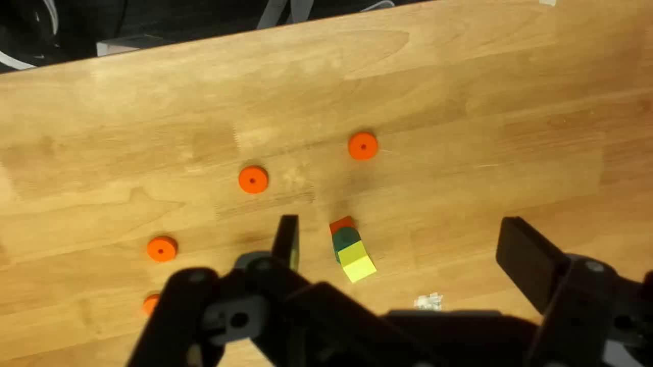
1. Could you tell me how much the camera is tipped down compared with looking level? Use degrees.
65
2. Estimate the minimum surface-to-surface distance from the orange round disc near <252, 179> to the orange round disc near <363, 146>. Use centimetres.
11.0
